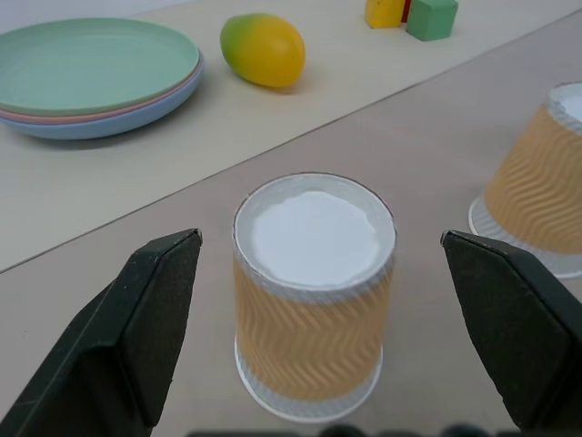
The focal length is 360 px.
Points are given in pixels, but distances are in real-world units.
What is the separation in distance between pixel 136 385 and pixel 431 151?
0.909 feet

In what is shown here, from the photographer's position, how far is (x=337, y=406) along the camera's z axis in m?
0.152

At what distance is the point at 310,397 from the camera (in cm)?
14.6

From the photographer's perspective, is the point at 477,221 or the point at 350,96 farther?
the point at 350,96

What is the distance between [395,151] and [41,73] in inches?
13.31

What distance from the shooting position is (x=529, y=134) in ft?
0.581

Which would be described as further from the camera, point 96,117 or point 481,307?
point 96,117

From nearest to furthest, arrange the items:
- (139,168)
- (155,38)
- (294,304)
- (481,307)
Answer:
1. (481,307)
2. (294,304)
3. (139,168)
4. (155,38)

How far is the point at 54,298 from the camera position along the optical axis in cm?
19.6

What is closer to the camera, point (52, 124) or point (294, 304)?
point (294, 304)

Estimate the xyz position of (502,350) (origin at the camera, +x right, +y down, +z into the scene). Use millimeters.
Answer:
(44, 28, 75)

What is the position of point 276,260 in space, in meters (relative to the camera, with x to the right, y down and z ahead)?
(-0.005, 0.013, 0.109)

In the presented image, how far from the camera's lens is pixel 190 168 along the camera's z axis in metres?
0.276

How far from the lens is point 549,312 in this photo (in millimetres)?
62

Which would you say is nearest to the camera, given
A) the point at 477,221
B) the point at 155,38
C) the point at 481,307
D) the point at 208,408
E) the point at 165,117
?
the point at 481,307

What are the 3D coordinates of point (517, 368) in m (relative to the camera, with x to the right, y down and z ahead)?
(0.045, 0.030, 0.070)

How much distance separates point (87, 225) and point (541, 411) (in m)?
0.248

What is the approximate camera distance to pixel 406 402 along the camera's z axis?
15.7cm

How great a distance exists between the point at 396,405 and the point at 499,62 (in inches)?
16.20

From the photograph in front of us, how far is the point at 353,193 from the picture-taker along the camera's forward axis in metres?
0.127

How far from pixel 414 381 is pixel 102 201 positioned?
224 millimetres

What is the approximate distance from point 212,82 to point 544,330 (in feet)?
1.224

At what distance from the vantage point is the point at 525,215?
0.189 metres
